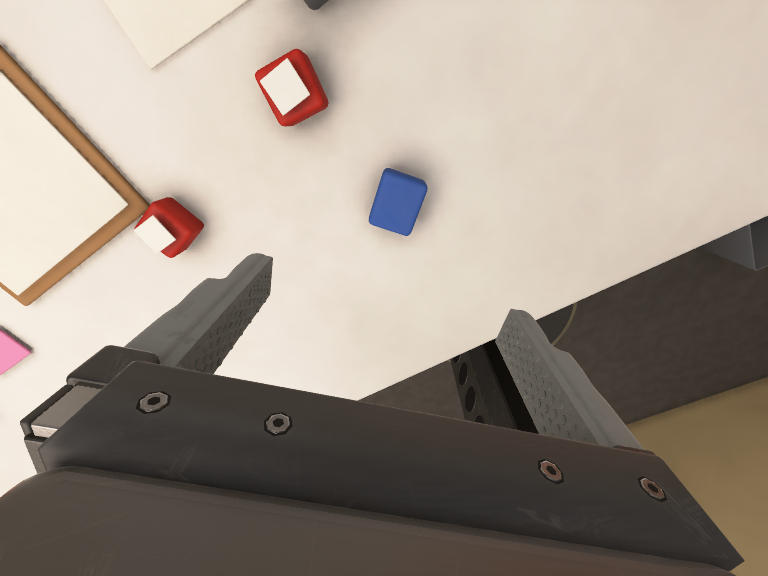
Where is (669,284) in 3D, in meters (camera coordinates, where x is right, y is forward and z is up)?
(1.079, 1.224, 0.013)

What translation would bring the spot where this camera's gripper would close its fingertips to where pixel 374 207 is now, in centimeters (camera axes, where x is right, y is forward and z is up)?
(-1.3, 19.3, 9.2)

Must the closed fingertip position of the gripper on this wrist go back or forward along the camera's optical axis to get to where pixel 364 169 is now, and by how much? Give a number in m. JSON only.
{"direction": "forward", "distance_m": 0.207}

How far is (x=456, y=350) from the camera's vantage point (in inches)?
18.54

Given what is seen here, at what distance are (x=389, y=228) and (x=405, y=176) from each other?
2.22 inches

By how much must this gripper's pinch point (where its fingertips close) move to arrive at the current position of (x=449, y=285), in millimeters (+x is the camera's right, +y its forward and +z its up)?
(82, 271, 9)

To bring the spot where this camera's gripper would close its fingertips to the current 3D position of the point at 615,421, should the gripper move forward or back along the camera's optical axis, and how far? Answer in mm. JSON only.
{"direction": "back", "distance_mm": 56}

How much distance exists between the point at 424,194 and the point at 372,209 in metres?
0.057

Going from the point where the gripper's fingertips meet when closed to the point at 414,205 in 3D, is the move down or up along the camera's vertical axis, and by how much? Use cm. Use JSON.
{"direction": "up", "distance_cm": 9.3}

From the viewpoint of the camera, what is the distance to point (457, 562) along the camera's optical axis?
0.141 feet

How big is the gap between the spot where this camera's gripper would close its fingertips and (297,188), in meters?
0.270

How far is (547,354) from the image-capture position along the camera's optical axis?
123mm

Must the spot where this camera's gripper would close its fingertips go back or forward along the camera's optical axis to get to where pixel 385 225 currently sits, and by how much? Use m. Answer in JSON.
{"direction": "forward", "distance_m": 0.200}

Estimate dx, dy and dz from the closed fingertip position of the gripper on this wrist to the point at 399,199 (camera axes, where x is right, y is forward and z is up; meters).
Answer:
(0.013, 0.187, 0.099)

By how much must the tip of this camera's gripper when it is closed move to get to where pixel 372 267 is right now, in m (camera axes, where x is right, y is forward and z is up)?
(-0.018, 0.261, 0.032)

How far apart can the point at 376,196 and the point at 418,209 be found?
0.047 m

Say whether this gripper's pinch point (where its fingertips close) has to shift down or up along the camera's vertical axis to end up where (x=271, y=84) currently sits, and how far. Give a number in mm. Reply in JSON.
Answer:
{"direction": "up", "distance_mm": 186}

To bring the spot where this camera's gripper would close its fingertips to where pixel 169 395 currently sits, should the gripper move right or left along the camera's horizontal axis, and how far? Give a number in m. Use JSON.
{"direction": "left", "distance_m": 0.040}

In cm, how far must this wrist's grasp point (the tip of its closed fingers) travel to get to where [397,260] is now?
26.0

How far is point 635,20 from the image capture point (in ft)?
0.970
